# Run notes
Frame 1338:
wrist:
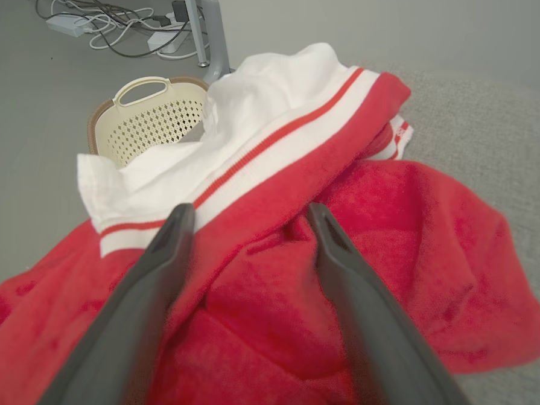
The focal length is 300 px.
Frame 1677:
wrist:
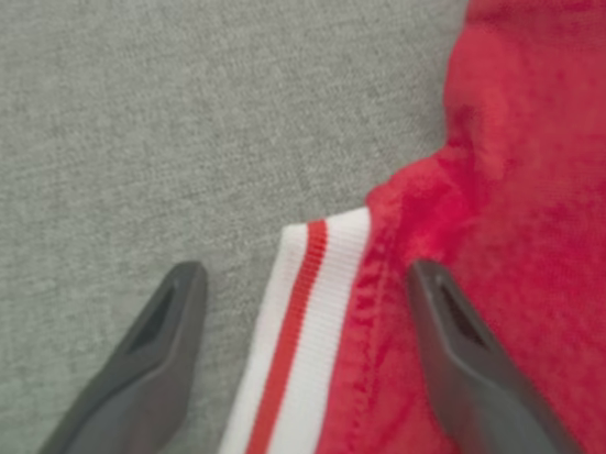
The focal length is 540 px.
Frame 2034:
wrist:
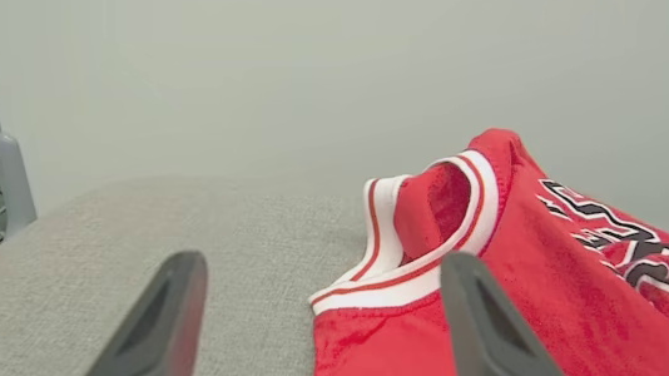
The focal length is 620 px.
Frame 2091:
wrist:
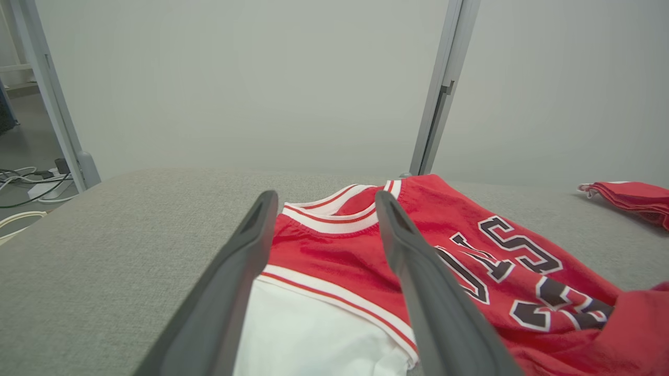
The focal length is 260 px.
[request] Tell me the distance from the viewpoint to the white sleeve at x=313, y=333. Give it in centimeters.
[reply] 18.6 centimeters
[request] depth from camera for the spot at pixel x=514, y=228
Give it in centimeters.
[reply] 23.8 centimeters
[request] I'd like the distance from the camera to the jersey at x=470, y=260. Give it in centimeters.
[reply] 21.7 centimeters
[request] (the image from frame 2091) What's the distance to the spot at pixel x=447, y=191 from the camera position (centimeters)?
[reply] 28.2 centimeters
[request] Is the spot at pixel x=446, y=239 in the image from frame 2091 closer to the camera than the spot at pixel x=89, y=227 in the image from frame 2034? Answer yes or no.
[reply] Yes
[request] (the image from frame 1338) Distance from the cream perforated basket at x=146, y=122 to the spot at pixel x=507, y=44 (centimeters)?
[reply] 63.5 centimeters
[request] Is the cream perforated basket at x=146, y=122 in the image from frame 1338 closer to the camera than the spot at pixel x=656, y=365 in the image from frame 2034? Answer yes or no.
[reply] No
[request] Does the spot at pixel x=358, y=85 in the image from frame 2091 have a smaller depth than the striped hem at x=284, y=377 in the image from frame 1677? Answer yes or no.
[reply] No
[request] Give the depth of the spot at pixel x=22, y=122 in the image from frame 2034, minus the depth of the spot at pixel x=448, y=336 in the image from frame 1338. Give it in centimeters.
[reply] 78.9 centimeters
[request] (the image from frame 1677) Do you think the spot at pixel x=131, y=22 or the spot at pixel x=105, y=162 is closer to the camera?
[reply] The spot at pixel x=105, y=162
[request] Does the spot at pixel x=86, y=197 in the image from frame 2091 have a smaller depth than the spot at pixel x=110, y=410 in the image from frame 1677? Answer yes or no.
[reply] No
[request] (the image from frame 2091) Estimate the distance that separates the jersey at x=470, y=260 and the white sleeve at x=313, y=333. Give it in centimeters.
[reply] 14.2 centimeters
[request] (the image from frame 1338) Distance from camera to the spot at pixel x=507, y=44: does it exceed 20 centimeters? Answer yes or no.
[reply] Yes
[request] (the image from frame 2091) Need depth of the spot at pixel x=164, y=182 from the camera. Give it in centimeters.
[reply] 38.5 centimeters
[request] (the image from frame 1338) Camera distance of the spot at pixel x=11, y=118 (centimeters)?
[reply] 86.6 centimeters
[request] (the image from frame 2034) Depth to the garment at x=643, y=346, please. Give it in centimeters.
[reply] 23.5 centimeters
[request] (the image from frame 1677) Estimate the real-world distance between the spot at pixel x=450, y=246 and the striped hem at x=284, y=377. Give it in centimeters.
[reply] 4.1 centimeters
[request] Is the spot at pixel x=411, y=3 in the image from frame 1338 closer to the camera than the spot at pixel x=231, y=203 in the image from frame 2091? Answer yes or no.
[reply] No
